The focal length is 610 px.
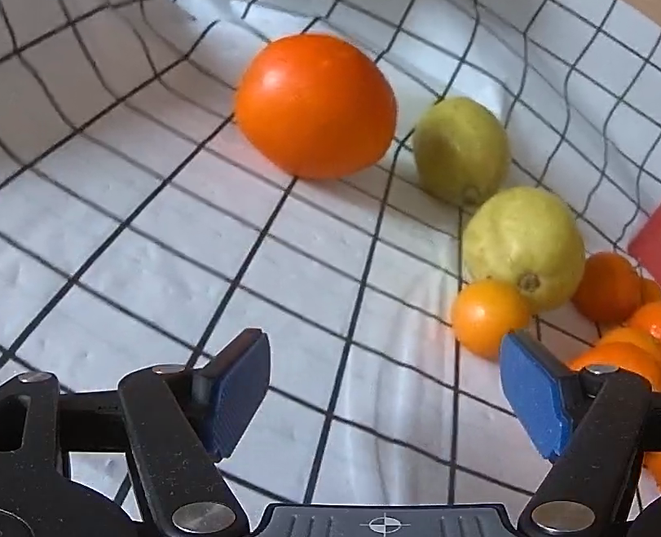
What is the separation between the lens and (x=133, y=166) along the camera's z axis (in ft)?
0.820

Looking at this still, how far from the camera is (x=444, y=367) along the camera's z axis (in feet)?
0.797

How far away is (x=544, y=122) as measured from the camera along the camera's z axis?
397 mm

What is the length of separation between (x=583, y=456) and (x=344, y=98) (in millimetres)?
220

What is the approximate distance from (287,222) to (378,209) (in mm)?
64

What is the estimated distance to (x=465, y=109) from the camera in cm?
33.5

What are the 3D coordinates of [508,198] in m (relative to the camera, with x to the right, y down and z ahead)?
(0.083, -0.032, 0.275)

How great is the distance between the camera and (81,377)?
0.165 m

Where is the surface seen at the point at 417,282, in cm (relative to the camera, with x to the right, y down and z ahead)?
(4.0, 0.7, 28.1)

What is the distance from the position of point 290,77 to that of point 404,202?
4.17 inches

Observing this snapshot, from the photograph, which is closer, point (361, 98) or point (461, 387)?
point (461, 387)

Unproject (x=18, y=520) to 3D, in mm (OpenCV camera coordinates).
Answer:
(-36, 30, 59)

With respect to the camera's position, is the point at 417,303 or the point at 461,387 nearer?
the point at 461,387

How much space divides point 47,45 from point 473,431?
0.248 meters

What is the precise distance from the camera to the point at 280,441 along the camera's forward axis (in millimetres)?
182

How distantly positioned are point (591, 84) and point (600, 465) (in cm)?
43.3

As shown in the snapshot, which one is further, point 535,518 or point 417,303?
point 417,303

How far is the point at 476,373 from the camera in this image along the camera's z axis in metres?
0.247

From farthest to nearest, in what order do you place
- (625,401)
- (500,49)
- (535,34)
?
(535,34), (500,49), (625,401)

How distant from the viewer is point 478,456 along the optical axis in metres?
0.211

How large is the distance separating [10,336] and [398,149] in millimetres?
279

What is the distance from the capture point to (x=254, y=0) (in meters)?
0.374

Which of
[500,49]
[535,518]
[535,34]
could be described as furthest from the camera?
[535,34]
